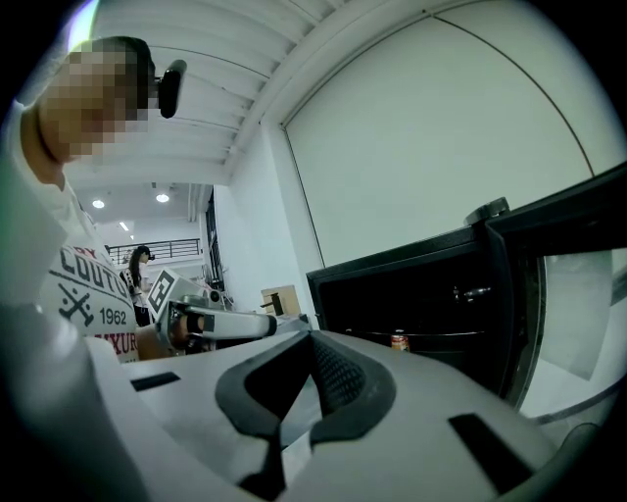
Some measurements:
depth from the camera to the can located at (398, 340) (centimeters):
39.5
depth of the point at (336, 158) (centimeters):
87.3
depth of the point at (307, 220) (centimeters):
109.5
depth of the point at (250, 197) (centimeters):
135.8
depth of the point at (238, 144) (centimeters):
139.9
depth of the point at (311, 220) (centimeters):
111.5
